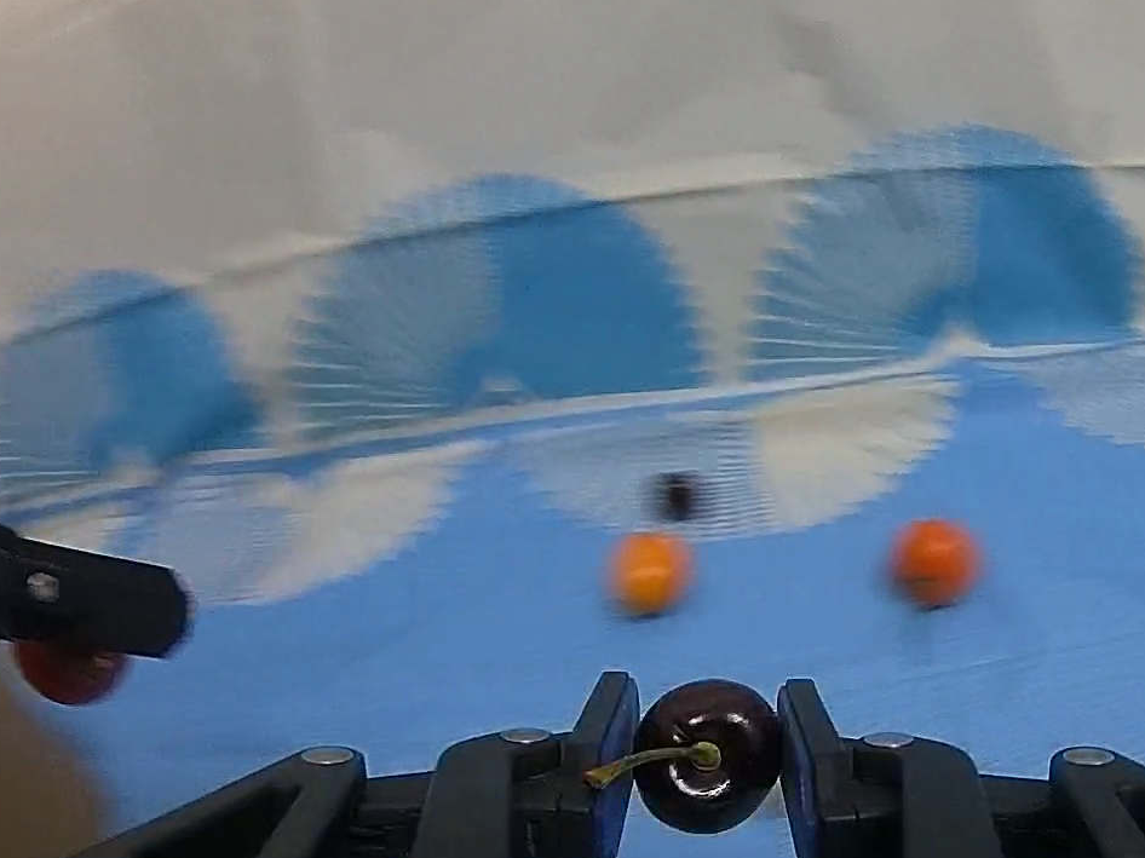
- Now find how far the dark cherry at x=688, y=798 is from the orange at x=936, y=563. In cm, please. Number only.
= 28.4
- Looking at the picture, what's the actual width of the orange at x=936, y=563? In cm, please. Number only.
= 3.9
